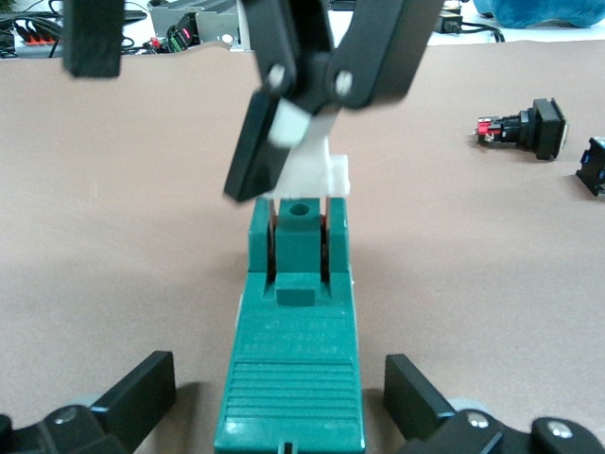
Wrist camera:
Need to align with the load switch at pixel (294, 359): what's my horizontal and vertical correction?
Right 0.007 metres and up 0.024 metres.
